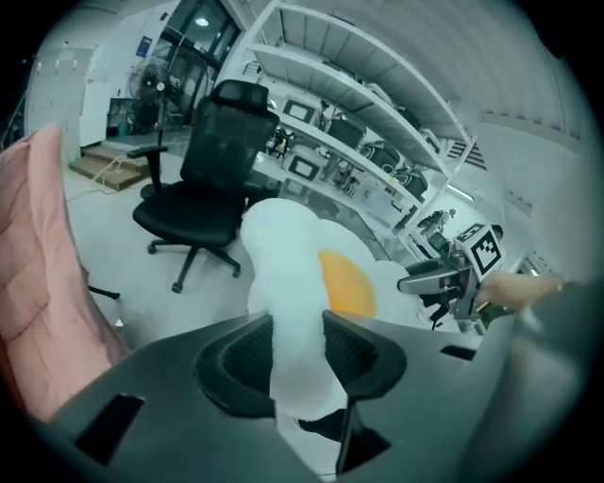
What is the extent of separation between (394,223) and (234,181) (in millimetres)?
1503

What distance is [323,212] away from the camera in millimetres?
709

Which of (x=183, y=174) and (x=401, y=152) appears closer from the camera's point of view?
(x=183, y=174)

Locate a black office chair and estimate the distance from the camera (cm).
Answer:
[204, 189], 73.1 cm

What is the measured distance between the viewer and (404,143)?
1009mm

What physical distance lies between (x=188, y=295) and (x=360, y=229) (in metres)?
1.06

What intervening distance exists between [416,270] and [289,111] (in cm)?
121.8

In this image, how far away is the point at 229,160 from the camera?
70.9cm

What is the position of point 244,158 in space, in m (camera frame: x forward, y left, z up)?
(0.724, 0.315, 0.481)

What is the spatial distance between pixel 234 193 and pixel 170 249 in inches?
23.93

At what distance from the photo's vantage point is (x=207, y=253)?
0.93 metres

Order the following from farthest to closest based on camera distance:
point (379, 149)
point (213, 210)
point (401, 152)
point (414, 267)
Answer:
point (401, 152) → point (379, 149) → point (213, 210) → point (414, 267)

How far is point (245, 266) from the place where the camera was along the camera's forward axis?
101.1 centimetres

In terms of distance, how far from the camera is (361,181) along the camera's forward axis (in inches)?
57.71

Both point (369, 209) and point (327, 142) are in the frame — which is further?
point (369, 209)

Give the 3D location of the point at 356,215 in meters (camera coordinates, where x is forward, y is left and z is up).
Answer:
(0.970, -0.410, 0.190)

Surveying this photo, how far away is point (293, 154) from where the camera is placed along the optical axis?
0.96 m

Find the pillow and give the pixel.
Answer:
[293,274]

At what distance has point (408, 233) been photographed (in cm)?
123.4
